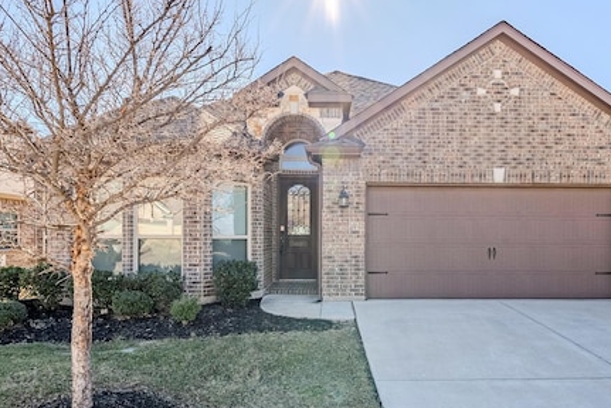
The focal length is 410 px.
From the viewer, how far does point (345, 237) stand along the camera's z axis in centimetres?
824

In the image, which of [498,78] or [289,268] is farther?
[289,268]

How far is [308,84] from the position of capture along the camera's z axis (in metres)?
9.82

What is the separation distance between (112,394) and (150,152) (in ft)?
8.00

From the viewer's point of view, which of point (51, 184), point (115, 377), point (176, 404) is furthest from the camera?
point (115, 377)

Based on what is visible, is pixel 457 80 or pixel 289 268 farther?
pixel 289 268

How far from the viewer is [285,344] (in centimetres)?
559

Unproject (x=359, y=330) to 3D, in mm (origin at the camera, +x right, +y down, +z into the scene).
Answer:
(842, 1961, 6139)

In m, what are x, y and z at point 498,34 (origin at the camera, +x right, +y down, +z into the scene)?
(3.97, -3.46, 8.19)

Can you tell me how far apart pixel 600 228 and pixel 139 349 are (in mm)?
8879

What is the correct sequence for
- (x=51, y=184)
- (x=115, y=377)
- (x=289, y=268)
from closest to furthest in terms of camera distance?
1. (x=51, y=184)
2. (x=115, y=377)
3. (x=289, y=268)

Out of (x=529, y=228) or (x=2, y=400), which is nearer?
(x=2, y=400)

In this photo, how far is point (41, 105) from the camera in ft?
10.3

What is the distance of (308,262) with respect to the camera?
10.7 m

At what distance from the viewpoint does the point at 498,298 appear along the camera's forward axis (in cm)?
810

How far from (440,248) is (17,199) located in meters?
15.1

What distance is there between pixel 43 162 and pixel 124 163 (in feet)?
1.79

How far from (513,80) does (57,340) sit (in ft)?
30.9

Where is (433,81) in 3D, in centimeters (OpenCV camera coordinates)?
(263, -250, 824)

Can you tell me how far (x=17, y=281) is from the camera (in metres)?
7.80

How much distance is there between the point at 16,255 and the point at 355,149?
561cm

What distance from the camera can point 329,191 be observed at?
8304 mm

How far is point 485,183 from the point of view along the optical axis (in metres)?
8.07
